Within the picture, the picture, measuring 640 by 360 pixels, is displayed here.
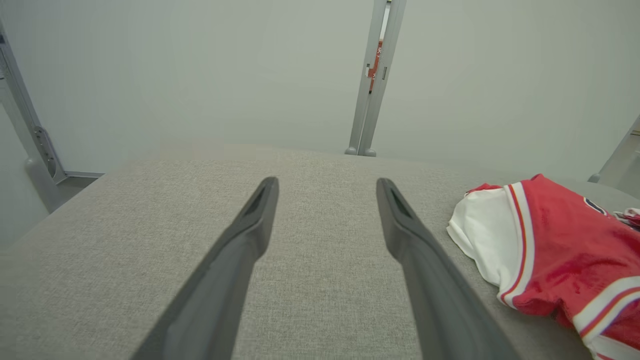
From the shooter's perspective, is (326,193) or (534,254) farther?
(326,193)

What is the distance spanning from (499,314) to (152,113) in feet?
2.94

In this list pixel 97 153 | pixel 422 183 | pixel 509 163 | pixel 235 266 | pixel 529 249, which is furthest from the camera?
pixel 509 163

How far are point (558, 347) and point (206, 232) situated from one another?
1.153 ft

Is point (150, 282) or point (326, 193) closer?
point (150, 282)

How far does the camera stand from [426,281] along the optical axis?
0.06 metres

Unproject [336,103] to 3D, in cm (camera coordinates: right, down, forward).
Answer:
(5.2, -20.5, 74.1)

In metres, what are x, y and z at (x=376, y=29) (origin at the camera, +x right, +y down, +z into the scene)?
(0.153, -0.379, 0.646)

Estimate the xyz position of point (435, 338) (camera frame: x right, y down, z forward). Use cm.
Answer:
(2.7, 3.9, 5.5)

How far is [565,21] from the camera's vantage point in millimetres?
635

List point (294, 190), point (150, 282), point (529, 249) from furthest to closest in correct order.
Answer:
point (294, 190) > point (529, 249) > point (150, 282)

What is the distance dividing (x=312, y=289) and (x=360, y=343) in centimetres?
5.8

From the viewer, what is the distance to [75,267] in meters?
0.22

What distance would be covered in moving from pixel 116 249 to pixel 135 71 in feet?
2.09

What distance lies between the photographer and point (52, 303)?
0.19 m

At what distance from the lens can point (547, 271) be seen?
206 millimetres

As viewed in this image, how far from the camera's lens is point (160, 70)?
0.67 metres

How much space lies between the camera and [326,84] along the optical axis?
71.2cm

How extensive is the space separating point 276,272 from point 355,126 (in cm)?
61.7

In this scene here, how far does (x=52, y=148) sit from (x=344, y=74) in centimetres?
96.3

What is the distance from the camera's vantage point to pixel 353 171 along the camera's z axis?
0.41m

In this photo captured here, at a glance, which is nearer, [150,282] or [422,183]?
[150,282]

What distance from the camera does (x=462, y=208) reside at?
0.990ft
